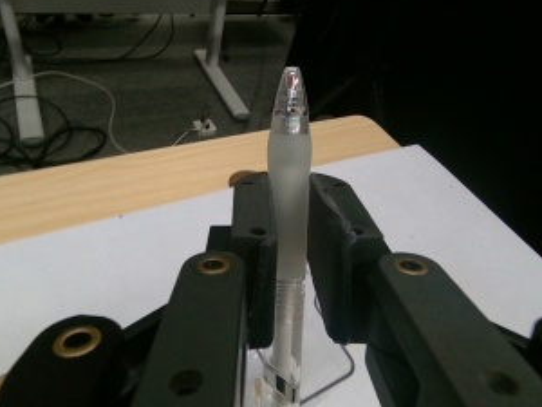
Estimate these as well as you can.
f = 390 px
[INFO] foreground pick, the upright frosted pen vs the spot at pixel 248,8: The upright frosted pen
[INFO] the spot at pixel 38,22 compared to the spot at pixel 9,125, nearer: The spot at pixel 9,125
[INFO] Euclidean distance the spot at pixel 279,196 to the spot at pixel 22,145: 138 cm
